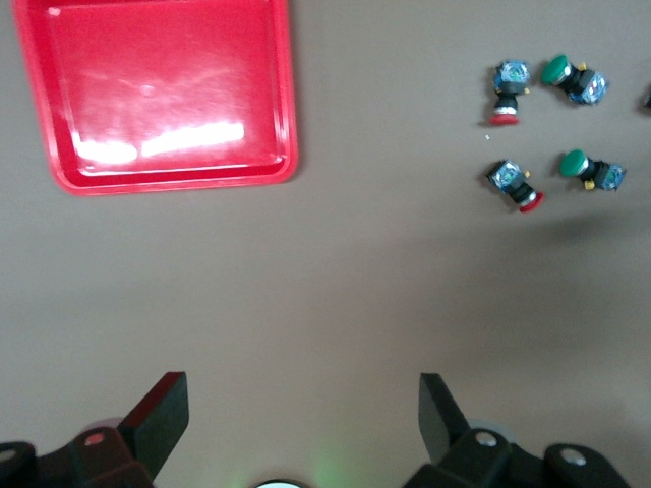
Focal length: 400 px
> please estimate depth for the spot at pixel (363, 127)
54.9 cm
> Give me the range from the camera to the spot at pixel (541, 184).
57.6 cm
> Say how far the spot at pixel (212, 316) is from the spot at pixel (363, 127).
36.4 cm
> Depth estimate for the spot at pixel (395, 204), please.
57.8 cm
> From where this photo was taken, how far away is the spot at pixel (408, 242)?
59.2 cm
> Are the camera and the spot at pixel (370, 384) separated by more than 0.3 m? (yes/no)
yes
